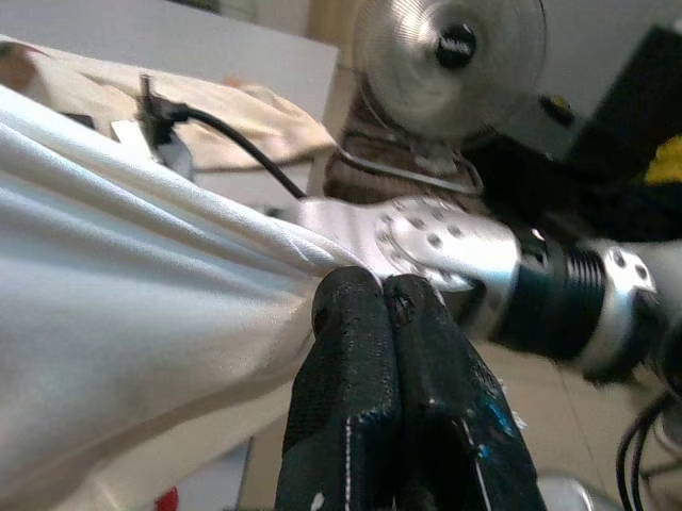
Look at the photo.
- more distant: the point at (291,281) or the point at (487,373): The point at (291,281)
- distance from camera to the point at (255,268): 4.1in
- the point at (93,89) depth from viewpoint: 15.2in
- depth at the point at (593,313): 7.2in
